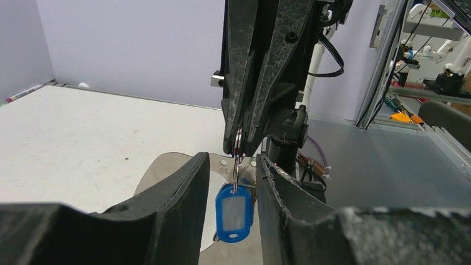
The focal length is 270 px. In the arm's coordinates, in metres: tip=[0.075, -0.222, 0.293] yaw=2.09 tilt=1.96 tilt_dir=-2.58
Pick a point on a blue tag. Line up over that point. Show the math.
Blue tag: pixel (234, 206)
Spot straight below the gripper: (228, 182)
Error right in the image: about 0.004 m
Error up in the image: about -0.009 m
Image right, in the arm's axes = (cos(yaw), sin(yaw)) = (cos(2.09), sin(2.09)) = (-0.496, 0.868)
Image up, in the arm's axes = (-sin(yaw), cos(yaw)) = (-0.868, -0.496)
Move = error right * image right + error up * image up = 0.004 * (-0.496, 0.868) + (-0.009) * (-0.868, -0.496) = (0.006, 0.008) m
New position = tip + move = (0.075, -0.222) + (0.006, 0.008) = (0.081, -0.214) m
Distance to move = sqrt(0.006^2 + 0.008^2) = 0.010 m
Already lined up (within 0.02 m)? 0.010 < 0.02, so yes
